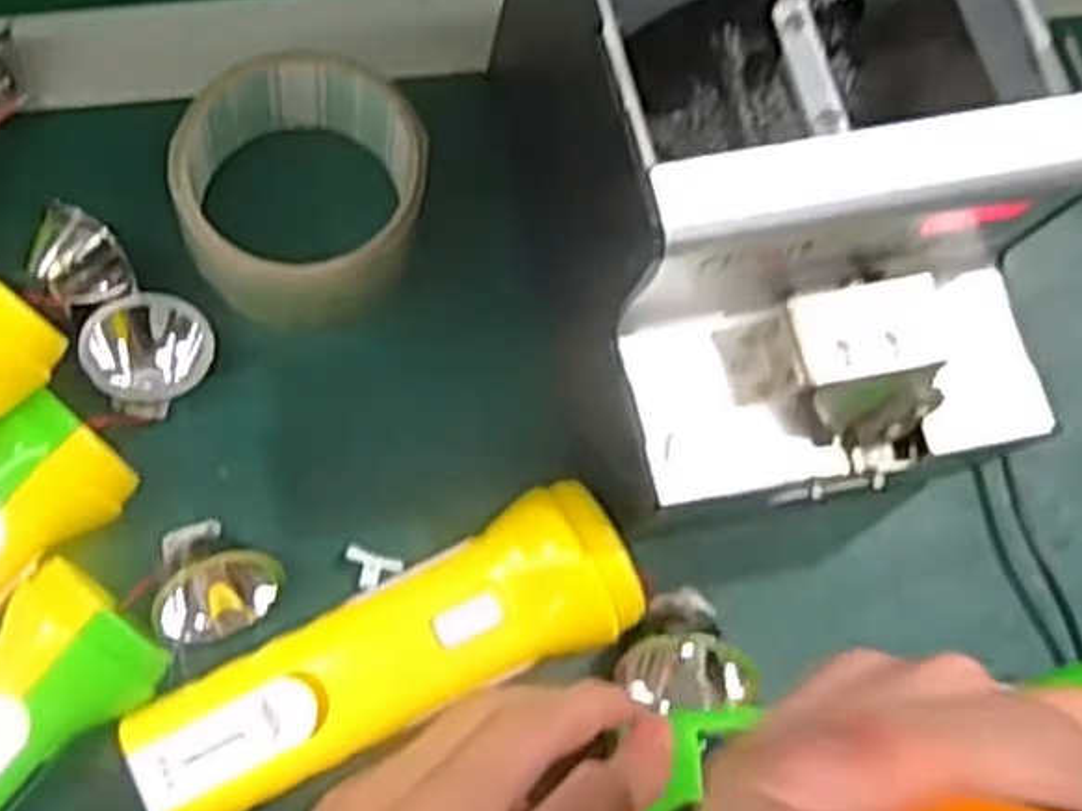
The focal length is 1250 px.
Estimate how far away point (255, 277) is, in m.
0.415
